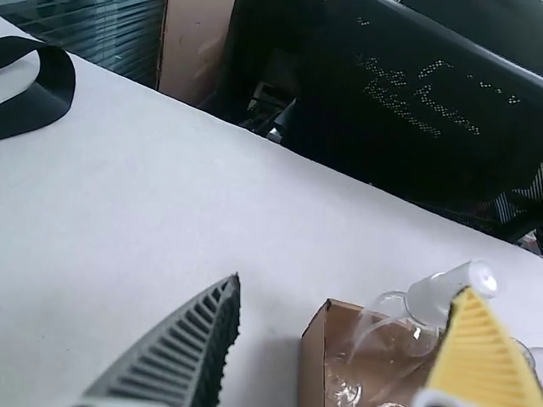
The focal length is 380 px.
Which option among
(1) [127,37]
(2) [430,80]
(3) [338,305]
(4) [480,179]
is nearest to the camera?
(3) [338,305]

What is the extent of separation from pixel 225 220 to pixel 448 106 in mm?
352

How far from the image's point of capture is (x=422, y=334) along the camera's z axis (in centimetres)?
20.4

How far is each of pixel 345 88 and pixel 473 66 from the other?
178 mm

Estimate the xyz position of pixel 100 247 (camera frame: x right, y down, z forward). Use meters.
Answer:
(-0.137, 0.034, 0.307)

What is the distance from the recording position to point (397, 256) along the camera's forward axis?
1.349ft

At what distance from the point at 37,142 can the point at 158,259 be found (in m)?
0.177

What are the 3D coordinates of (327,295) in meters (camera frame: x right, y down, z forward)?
(0.050, 0.081, 0.343)

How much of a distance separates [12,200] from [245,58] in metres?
1.689

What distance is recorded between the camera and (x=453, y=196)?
0.651 m

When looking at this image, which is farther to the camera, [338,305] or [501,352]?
[338,305]

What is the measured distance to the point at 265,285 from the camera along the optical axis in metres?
0.330

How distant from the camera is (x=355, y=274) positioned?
1.226ft

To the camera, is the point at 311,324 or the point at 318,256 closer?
the point at 311,324

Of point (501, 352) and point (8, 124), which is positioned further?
point (8, 124)

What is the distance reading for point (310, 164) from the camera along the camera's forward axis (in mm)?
492

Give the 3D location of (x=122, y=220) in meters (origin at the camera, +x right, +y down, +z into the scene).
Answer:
(-0.130, 0.013, 0.333)

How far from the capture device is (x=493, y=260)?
0.456m

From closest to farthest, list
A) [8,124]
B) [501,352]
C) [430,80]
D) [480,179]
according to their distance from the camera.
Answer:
1. [501,352]
2. [8,124]
3. [430,80]
4. [480,179]

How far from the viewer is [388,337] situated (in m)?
0.211

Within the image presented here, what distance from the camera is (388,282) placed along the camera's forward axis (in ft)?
1.241

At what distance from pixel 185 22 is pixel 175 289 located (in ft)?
3.642

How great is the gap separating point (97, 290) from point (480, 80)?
47.5cm
